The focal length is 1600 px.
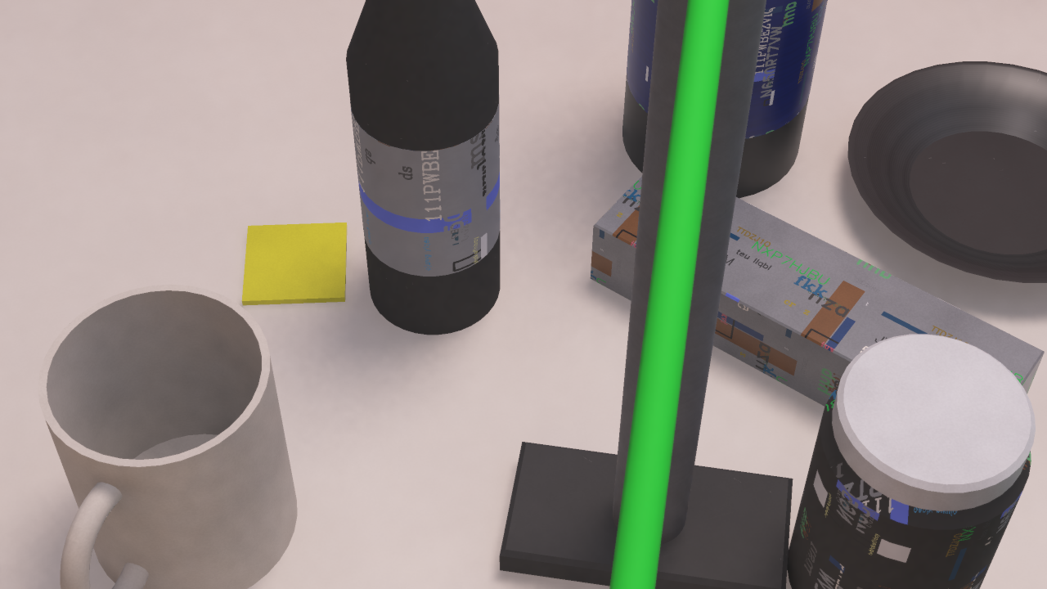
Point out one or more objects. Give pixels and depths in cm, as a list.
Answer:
- tile (295, 263): 73.9 cm

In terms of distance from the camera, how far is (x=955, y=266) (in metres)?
0.717

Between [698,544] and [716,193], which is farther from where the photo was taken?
[698,544]

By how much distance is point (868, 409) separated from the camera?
548 millimetres

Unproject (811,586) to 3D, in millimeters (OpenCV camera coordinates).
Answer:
(109, 110, 606)

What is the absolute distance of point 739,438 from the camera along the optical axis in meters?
0.681

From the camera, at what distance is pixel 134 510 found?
1.886 feet

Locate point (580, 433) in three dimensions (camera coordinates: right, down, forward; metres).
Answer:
(0.024, 0.059, 0.683)

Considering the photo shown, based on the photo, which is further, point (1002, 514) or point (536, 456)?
point (536, 456)

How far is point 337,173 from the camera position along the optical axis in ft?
2.565

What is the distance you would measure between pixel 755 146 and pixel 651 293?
1.479 ft

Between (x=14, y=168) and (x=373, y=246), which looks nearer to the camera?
(x=373, y=246)

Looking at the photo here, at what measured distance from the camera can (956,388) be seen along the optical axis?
0.554 metres

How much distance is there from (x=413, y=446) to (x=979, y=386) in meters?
0.241

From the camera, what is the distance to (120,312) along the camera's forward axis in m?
0.607

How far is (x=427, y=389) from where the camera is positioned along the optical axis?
697 mm

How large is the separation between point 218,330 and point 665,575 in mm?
197

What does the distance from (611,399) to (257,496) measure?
6.67 inches
